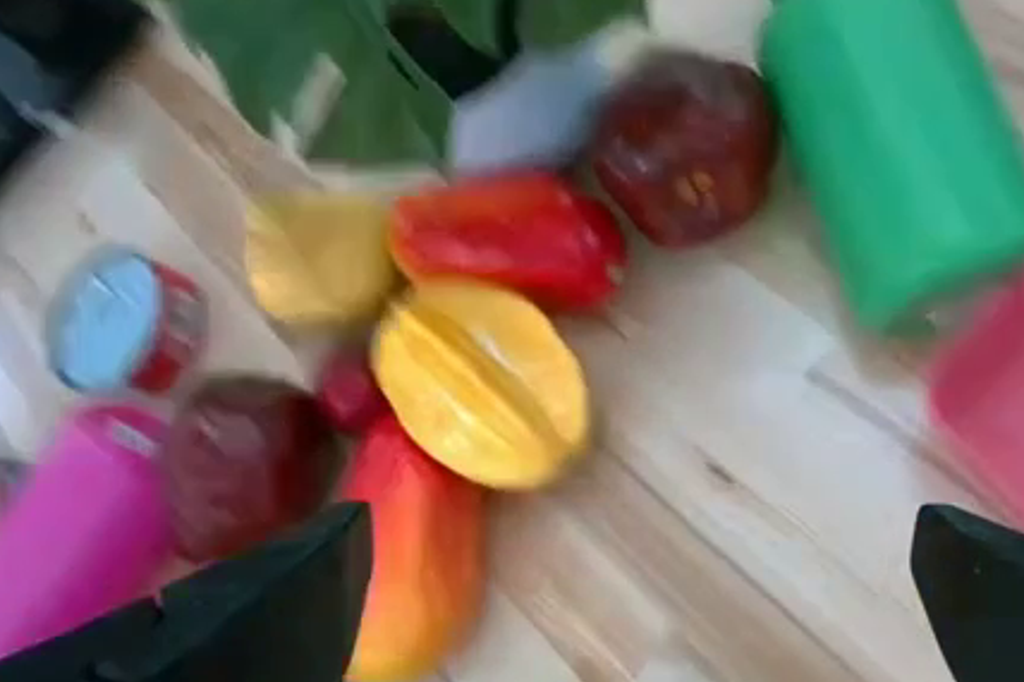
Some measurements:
depth reading for the dark red fruit at (685, 139) (centimeters): 29.6
depth reading for the orange fruit at (417, 553) (centimeters): 31.3
the yellow star fruit at (482, 381) breadth (centimeters): 10.2
true distance the orange fruit at (417, 553) to the red pepper at (513, 235) (centimeters): 13.7
